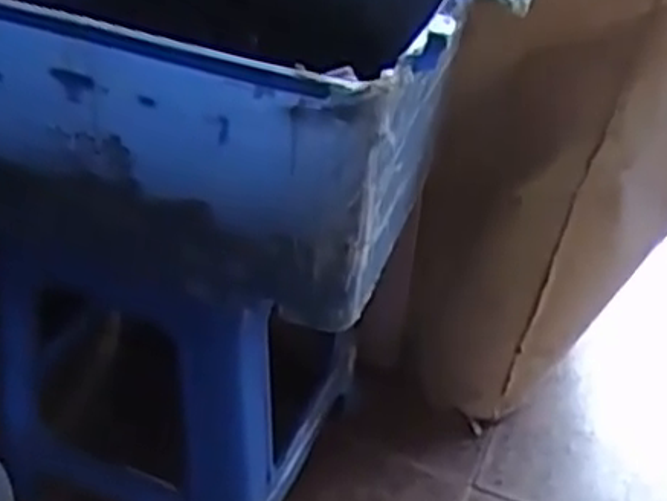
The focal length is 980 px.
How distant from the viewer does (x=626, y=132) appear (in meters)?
1.109

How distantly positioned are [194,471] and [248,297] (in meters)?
0.281

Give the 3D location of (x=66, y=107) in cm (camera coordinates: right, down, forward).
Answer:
(-20.9, -11.2, 77.2)

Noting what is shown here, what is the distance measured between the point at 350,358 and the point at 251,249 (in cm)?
46.5

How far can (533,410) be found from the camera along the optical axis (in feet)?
4.596

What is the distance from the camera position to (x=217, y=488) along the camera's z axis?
1.057m

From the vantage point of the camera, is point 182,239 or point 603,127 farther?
point 603,127

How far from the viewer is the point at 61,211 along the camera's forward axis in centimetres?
86.0

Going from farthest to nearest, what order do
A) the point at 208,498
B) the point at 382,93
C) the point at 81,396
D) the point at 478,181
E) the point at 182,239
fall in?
the point at 81,396
the point at 478,181
the point at 208,498
the point at 182,239
the point at 382,93

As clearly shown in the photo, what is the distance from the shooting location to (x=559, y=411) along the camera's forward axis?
139.4cm

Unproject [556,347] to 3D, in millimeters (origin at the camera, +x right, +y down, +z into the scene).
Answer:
(308, 133, 1355)

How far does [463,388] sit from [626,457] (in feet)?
0.765

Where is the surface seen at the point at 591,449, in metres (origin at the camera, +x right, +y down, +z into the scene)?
(0.351, 0.270, 1.344)

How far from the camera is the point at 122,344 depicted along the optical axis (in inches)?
50.06

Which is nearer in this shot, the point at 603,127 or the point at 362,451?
the point at 603,127

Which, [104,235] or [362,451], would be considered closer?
[104,235]

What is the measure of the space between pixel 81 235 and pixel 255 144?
0.731ft

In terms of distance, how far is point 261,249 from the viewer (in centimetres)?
81.5

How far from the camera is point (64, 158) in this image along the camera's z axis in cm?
81.5

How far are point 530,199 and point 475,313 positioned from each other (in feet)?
0.696

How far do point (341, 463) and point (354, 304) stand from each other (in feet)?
1.826

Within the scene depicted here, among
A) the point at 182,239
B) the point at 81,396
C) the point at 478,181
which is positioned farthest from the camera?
the point at 81,396

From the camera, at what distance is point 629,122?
1103 millimetres
